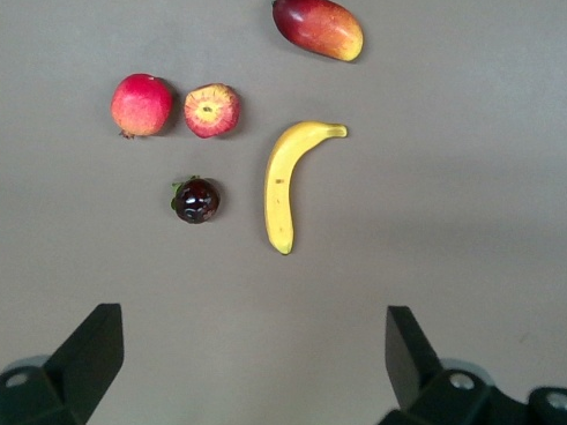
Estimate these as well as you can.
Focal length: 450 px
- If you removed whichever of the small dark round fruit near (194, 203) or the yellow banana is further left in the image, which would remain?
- the yellow banana
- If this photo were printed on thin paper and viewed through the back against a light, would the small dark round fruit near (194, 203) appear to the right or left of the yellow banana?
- right
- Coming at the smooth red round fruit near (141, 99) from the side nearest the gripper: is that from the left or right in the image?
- right
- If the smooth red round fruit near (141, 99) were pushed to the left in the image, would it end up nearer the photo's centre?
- no
